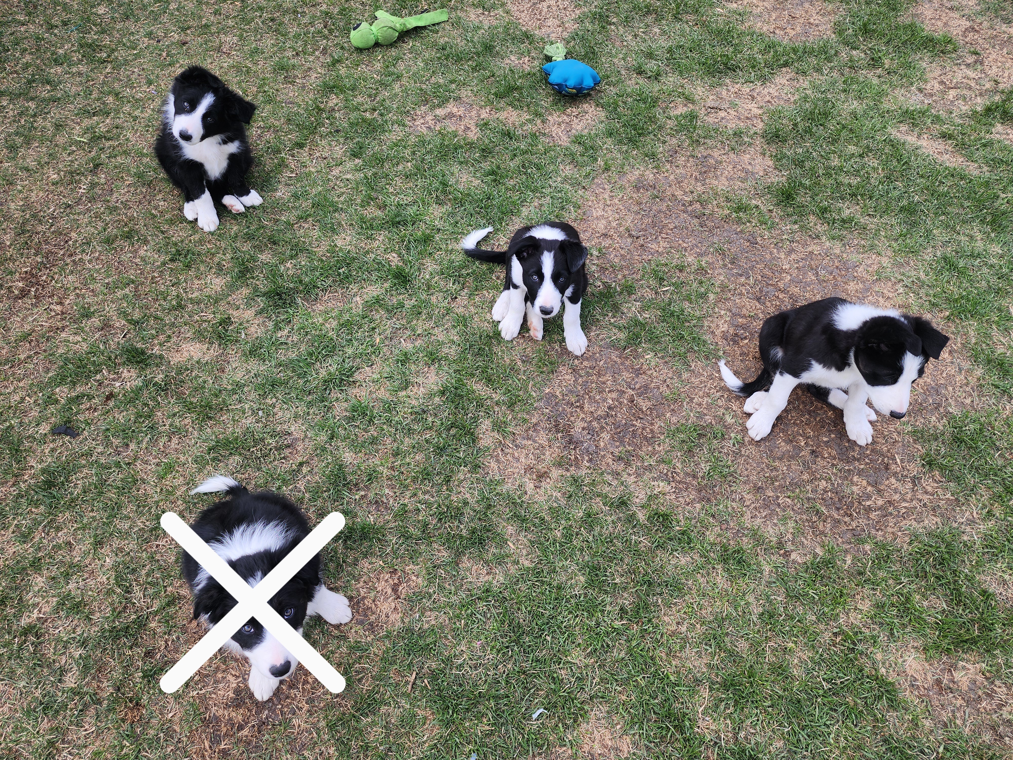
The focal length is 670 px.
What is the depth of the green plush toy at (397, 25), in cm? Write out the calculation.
Endpoints: (351, 32), (448, 17)
True span ≈ 29.6 cm
Span in the image = sqrt((448 - 351)^2 + (32 - 17)^2) = 98 px
Distance from the camera = focal length * true span / span in the image = 670 * 29.6 / 98 = 202.4 cm
